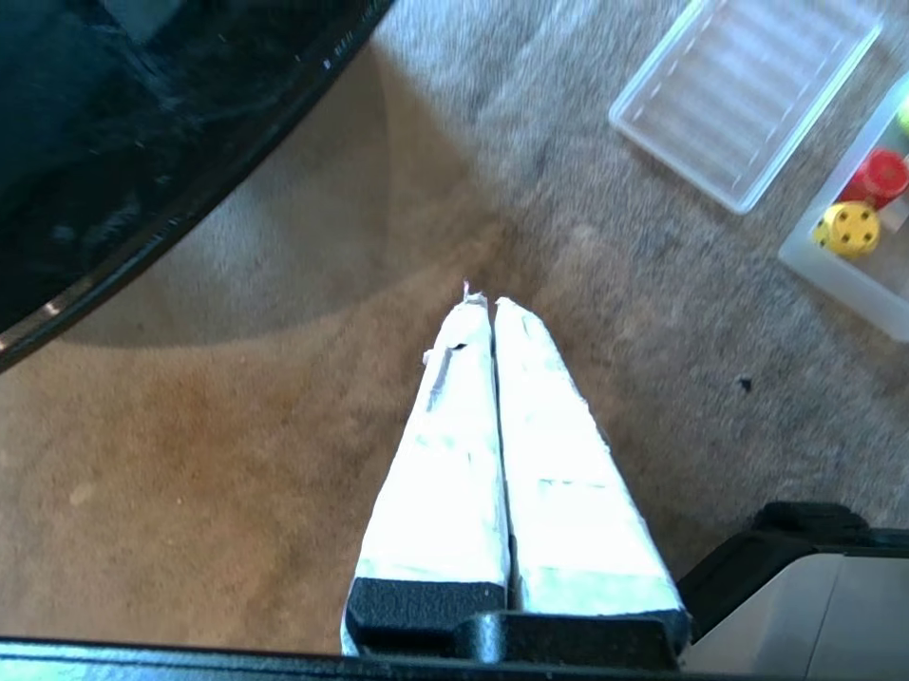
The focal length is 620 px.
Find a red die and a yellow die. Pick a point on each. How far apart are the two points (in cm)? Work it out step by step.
Red die: at (880, 181), depth ≈ 61.7 cm
Yellow die: at (845, 234), depth ≈ 61.0 cm
Difference in the image plane ≈ 6.8 cm
Depth difference = 61.7 - 61.0 = 0.7 cm
Total distance = √(difference in the image plane² + depth difference²) = √(6.8² + 0.7²) = 6.8 cm
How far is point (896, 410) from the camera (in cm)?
64.5
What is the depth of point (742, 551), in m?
0.44
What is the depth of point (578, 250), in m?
0.67
